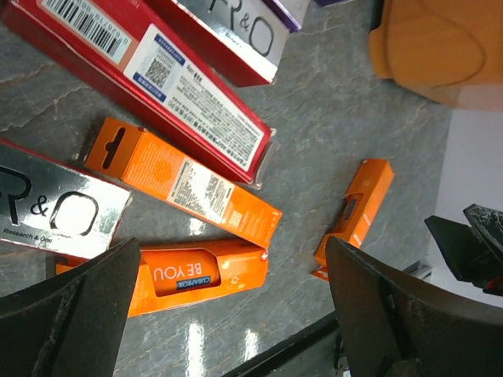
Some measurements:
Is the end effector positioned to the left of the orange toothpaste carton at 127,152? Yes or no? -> no
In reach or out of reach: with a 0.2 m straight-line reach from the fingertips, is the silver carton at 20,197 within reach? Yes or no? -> yes
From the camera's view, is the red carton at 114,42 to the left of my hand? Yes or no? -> yes
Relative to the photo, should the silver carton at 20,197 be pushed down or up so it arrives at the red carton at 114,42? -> up
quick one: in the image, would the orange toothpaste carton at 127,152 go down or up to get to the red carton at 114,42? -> up
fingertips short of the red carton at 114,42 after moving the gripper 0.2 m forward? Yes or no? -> no
